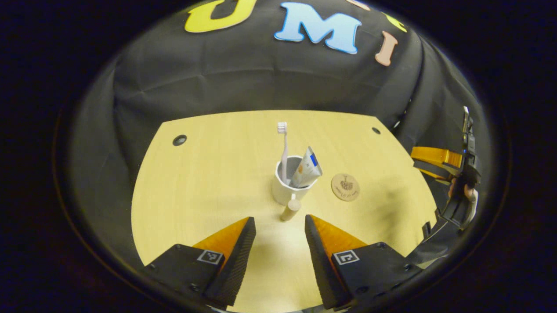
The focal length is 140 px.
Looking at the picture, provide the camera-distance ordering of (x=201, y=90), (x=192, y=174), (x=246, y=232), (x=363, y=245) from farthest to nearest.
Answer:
1. (x=201, y=90)
2. (x=192, y=174)
3. (x=246, y=232)
4. (x=363, y=245)

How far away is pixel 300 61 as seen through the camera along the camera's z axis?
44.5 centimetres

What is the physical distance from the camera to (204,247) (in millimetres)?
72

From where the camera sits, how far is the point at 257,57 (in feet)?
1.363

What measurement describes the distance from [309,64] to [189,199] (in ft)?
2.242

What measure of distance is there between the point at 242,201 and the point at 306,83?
57.2cm

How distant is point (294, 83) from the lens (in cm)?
52.7

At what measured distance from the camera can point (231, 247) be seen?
0.257 ft

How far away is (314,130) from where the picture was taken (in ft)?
1.756

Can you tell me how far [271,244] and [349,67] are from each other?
0.816 meters

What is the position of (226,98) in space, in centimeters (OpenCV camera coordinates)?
(-22.4, -28.6, 53.7)

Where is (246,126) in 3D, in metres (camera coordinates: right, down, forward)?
(-0.120, -0.130, 0.509)

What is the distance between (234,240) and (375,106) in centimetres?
97.6

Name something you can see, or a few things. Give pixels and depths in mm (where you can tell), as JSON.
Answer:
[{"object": "round wooden coaster", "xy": [345, 187], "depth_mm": 369}, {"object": "white cup", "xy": [288, 191]}, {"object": "toothpaste tube", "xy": [306, 167]}, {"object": "wooden desk", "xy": [207, 174], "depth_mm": 350}, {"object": "toothbrush", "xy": [283, 147]}]

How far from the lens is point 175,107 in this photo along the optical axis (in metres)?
0.493

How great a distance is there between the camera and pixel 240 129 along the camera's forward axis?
1.609ft

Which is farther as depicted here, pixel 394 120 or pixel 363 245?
pixel 394 120

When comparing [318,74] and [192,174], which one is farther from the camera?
[318,74]
